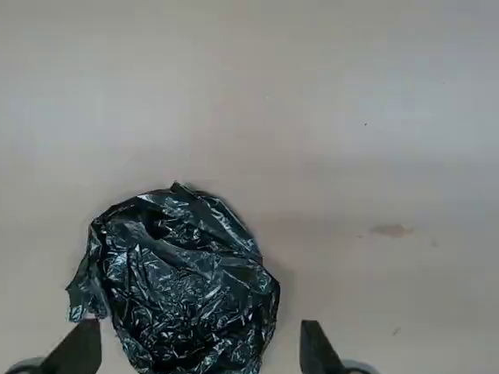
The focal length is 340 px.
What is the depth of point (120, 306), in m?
0.614
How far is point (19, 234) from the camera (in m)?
0.596
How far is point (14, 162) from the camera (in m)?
0.569
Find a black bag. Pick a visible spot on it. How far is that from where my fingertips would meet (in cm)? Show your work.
Where the fingertips would meet: pixel (202, 325), depth ≈ 15.6 cm
Black bag: pixel (177, 324), depth ≈ 62.7 cm
Forward = object depth - fingertip depth = 62.7 - 15.6 = 47.1 cm
Right of the fingertips ≈ -7.1 cm
Down from the fingertips ≈ 15.2 cm
Total distance = sqrt(forward^2 + right^2 + down^2) = sqrt(47.1^2 + (-7.1)^2 + 15.2^2) = 50.0 cm
